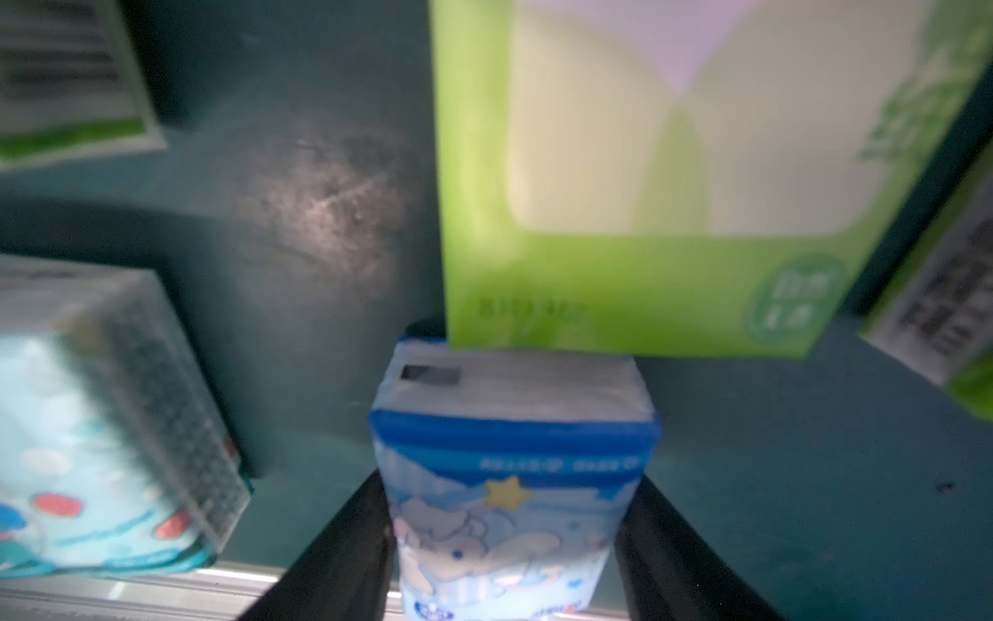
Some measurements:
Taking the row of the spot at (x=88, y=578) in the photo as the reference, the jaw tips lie above it.
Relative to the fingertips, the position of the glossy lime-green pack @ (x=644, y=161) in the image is higher.
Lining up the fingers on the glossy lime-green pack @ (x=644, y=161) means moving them 1 cm to the right and 8 cm up.
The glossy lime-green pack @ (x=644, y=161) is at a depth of 4 cm.
